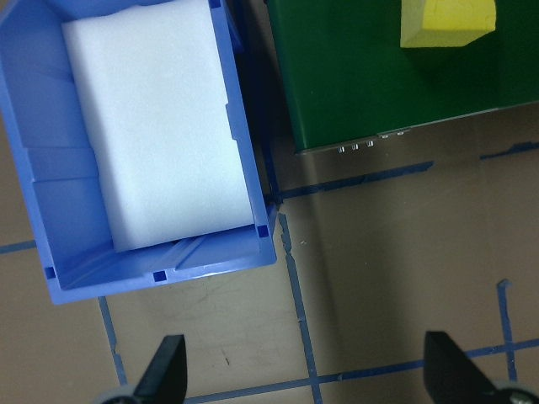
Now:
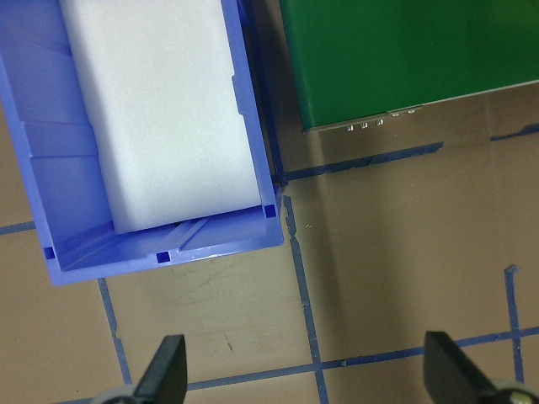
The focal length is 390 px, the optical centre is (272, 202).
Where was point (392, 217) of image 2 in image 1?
[384, 234]
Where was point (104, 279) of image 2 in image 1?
[103, 297]
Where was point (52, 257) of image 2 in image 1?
[53, 276]
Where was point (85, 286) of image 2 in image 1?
[85, 304]
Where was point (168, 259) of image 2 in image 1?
[164, 278]
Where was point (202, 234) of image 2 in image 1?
[198, 252]
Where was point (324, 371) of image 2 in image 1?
[321, 385]
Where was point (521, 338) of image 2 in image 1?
[515, 352]
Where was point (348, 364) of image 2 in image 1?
[344, 378]
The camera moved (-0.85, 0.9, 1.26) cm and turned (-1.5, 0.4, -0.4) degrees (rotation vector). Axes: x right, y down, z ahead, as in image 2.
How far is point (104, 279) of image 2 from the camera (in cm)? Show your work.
Same point in image 1: (103, 297)
Lens distortion: small
Without the rotation = (103, 297) rotated by (1.5, -0.4, 0.4) degrees = (100, 285)
Shift in y = 285 - 279 = 6 px, too small to triangulate
Estimated depth ~ 47.8 cm
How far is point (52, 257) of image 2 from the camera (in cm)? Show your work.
Same point in image 1: (53, 276)
Lens distortion: small
Without the rotation = (53, 276) rotated by (1.5, -0.4, 0.4) degrees = (50, 264)
Shift in y = 264 - 257 = 7 px, too small to triangulate
Estimated depth ~ 32.8 cm
